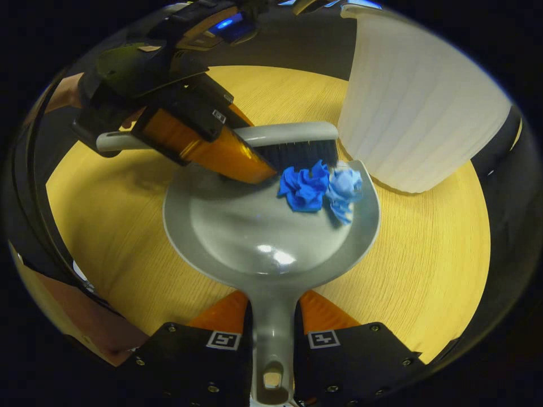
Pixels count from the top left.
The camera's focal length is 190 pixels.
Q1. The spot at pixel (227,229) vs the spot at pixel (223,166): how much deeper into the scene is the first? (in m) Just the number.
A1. 0.044

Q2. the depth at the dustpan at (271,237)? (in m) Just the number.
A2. 0.164

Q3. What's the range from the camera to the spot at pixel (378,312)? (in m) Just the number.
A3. 0.135

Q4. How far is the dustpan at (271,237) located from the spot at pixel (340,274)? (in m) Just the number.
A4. 0.073

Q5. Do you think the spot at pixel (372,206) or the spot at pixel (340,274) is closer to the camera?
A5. spot at pixel (340,274)

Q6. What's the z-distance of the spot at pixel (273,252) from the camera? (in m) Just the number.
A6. 0.157

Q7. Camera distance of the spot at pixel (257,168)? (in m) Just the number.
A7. 0.138

